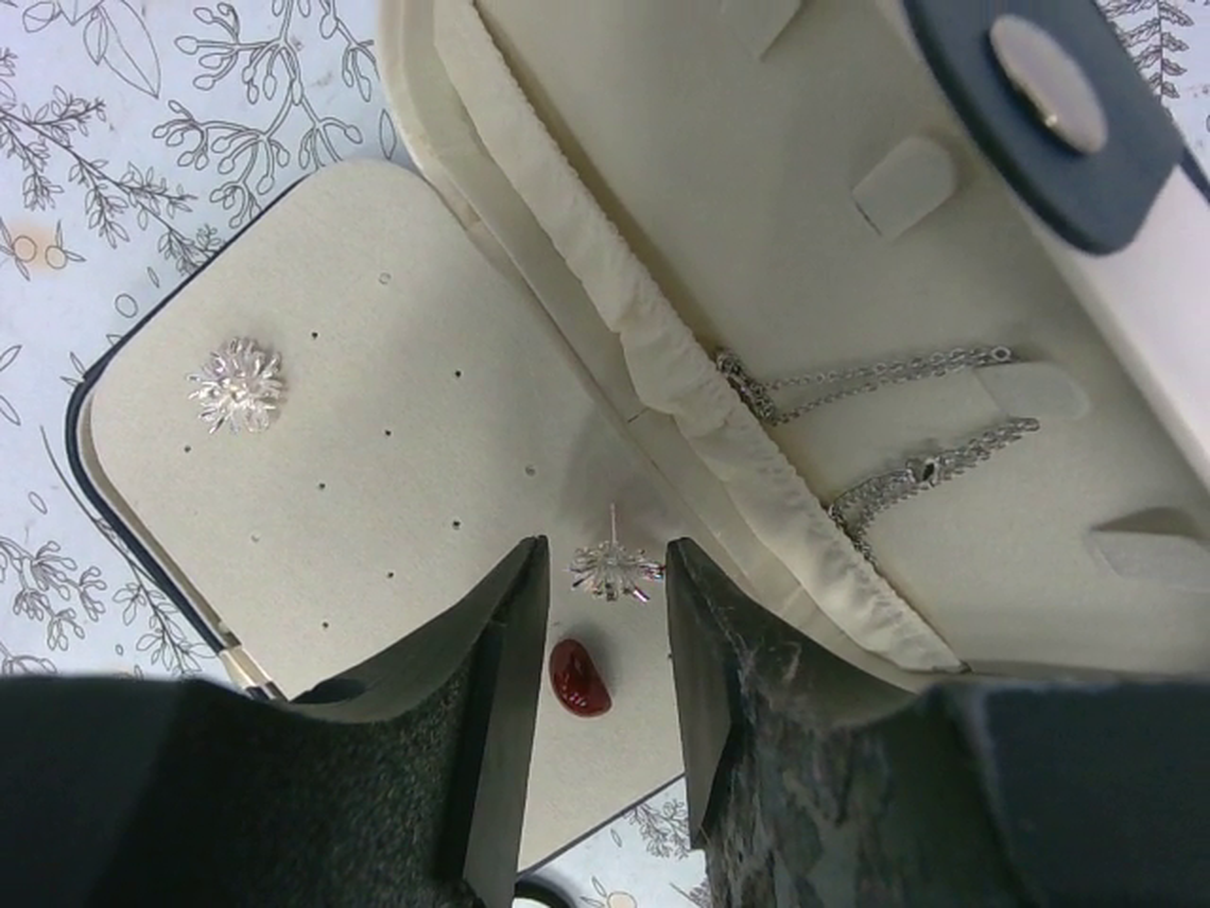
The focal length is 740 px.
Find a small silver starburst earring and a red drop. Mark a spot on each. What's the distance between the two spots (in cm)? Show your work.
Small silver starburst earring: pixel (241, 383), depth ~ 15.9 cm
Red drop: pixel (577, 681), depth ~ 16.1 cm
Difference in the image plane ~ 9.7 cm
Depth difference = 16.1 - 15.9 = 0.2 cm
Straight-line distance = sqrt(difference in the image plane**2 + depth difference**2) = sqrt(9.7**2 + 0.2**2) = 9.7 cm
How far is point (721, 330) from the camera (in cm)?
13.0
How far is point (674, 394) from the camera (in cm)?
14.6
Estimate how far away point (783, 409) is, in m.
0.130
